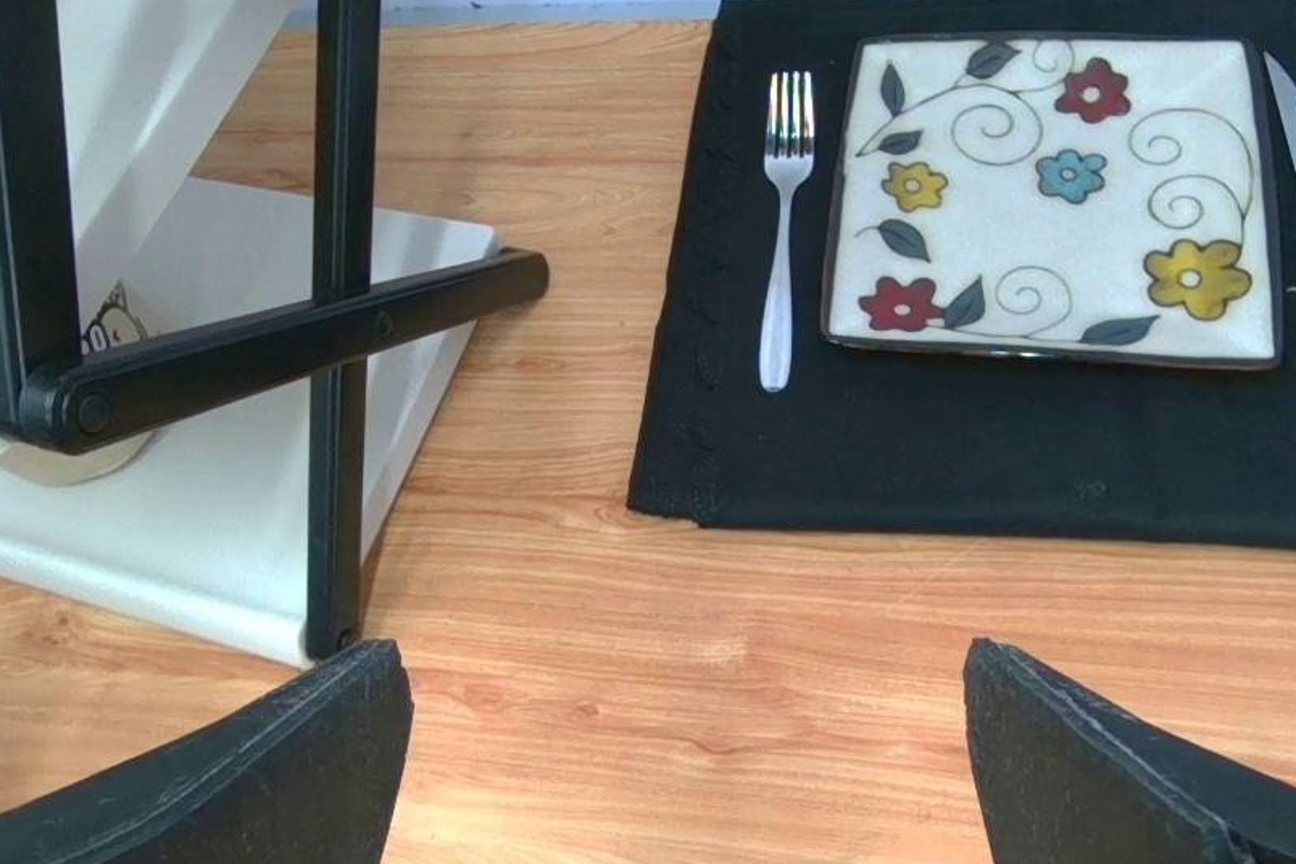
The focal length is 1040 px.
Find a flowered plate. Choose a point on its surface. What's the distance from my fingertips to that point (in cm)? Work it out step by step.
Where the fingertips would meet: at (681, 664), depth: about 14.9 cm
Flowered plate: at (1055, 191), depth: about 53.4 cm
Ahead = object depth - fingertip depth = 53.4 - 14.9 = 38.5 cm
Right of the fingertips: about 19.1 cm
Down from the fingertips: about -19.9 cm
Distance = sqrt(ahead^2 + right^2 + down^2) = sqrt(38.5^2 + 19.1^2 + (-19.9)^2) = 47.4 cm
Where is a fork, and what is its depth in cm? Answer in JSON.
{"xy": [789, 123], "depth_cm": 57.7}
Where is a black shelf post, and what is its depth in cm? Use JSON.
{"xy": [65, 405], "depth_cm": 28.5}
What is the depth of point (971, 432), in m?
0.484
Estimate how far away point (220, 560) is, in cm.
48.9
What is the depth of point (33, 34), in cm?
26.5
